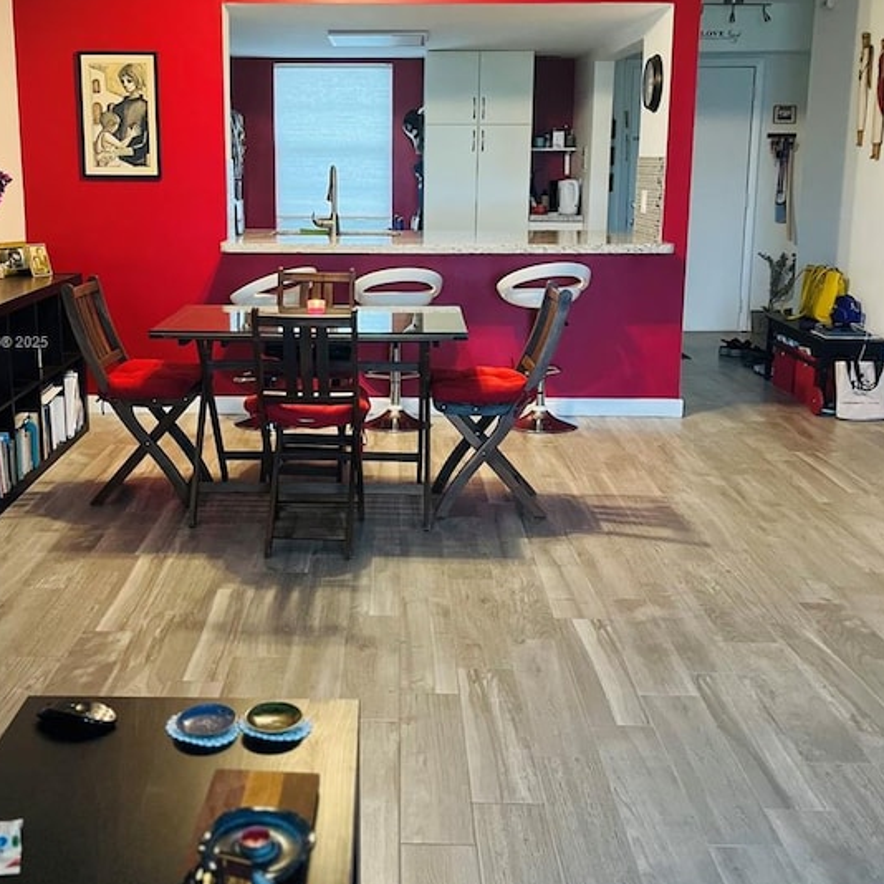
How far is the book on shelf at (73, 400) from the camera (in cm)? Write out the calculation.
Edge pixels: (70, 371), (73, 436)
True size: about 33.1 cm
Apparent size = sqrt((73 - 70)^2 + (436 - 371)^2) = 65 px
Focal length: about 1000 px
Depth = focal length * true size / apparent size = 1000 * 33.1 / 65 = 509.2 cm
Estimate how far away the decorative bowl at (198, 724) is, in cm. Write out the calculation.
Edge pixels: (165, 728), (240, 728)
True size: about 13.8 cm
Apparent size = 240 - 165 = 75 px
Depth = focal length * true size / apparent size = 1000 * 13.8 / 75 = 184.0 cm
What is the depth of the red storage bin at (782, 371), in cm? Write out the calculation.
Edge pixels: (786, 348), (781, 392)
True size: about 27.9 cm
Apparent size = sqrt((786 - 781)^2 + (392 - 348)^2) = 44 px
Depth = focal length * true size / apparent size = 1000 * 27.9 / 44 = 634.1 cm
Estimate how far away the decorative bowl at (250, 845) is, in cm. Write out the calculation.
Edge pixels: (198, 845), (313, 845)
True size: about 17.2 cm
Apparent size = 313 - 198 = 115 px
Depth = focal length * true size / apparent size = 1000 * 17.2 / 115 = 149.6 cm
